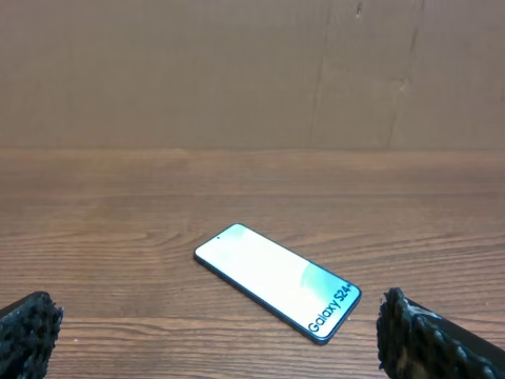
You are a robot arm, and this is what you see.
side offset from the fingertips to the phone @ (309, 298) (inches; use signs: + is right) ... 3.1
the phone @ (309, 298) along-axis offset from fingertips (inches) ... 6.6
